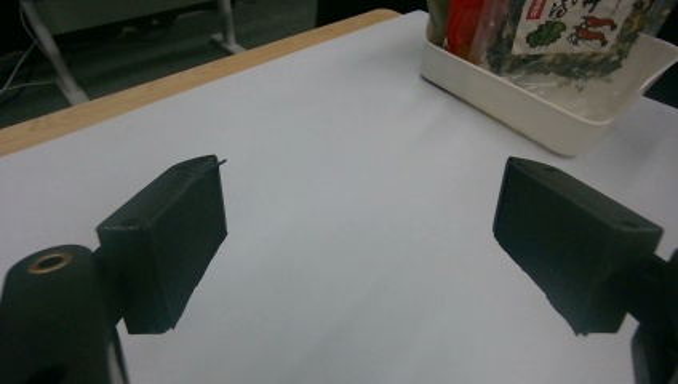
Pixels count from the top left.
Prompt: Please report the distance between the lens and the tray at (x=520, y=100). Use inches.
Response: 14.2 in

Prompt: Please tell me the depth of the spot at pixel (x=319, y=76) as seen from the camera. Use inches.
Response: 17.1 in

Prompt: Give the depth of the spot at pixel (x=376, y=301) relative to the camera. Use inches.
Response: 9.2 in

